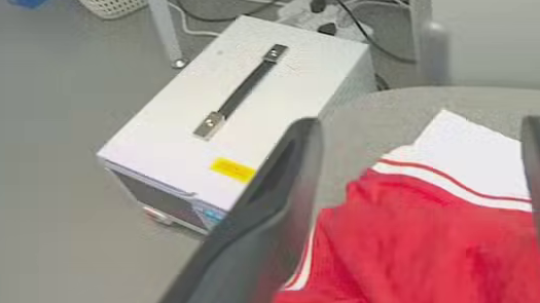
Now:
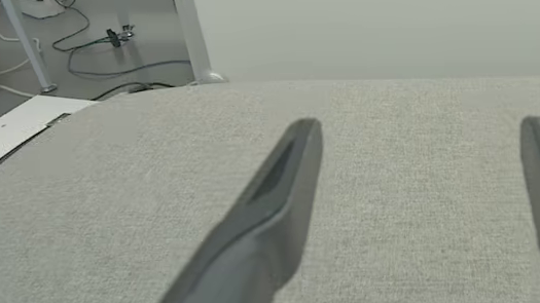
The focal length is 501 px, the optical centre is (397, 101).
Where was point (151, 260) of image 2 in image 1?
out of view
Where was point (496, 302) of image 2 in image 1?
out of view
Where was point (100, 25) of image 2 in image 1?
out of view
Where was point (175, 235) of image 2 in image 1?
out of view
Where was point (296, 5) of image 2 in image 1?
out of view
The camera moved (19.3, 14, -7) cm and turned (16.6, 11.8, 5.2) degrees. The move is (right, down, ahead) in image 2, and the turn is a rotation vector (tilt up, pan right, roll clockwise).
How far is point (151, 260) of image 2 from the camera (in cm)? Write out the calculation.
Match in image 1: out of view, so can't triangulate
Depth ≈ 27.7 cm
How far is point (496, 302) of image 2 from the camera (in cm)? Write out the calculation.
Match in image 1: out of view, so can't triangulate
Depth ≈ 24.1 cm
